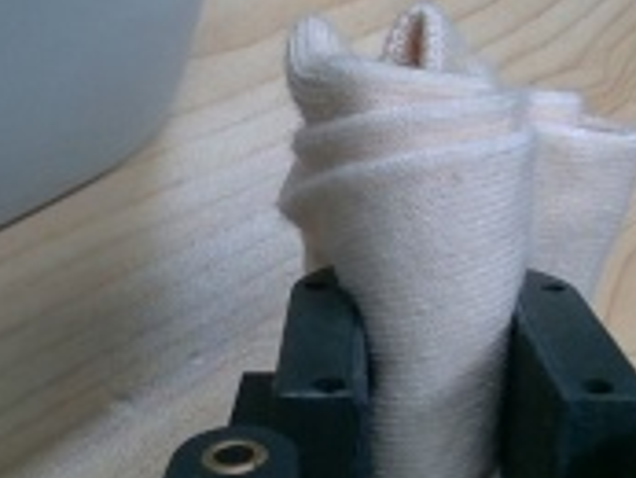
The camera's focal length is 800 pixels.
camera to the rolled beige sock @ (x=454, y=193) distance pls Around 0.084 m.
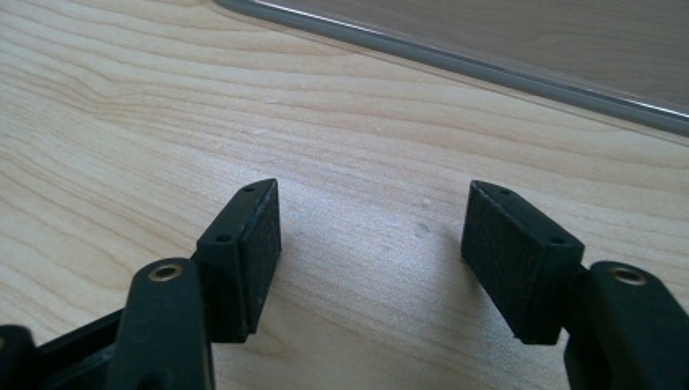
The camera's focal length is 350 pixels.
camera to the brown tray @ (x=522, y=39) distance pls Around 0.151 m.
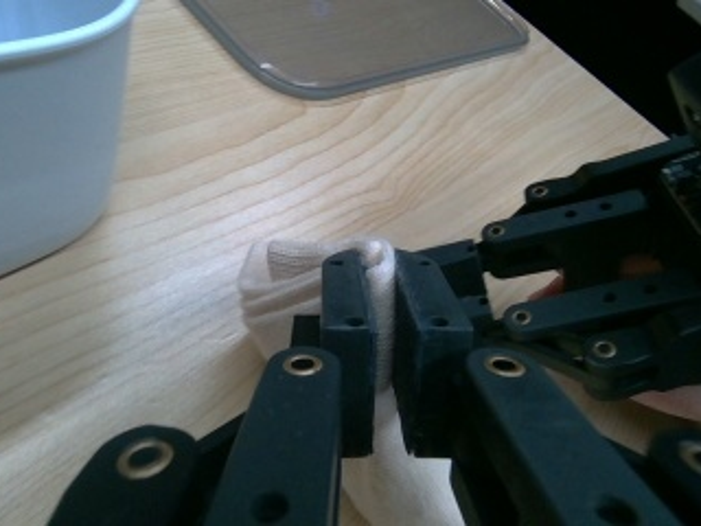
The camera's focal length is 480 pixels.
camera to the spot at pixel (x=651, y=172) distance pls Around 0.155 m.
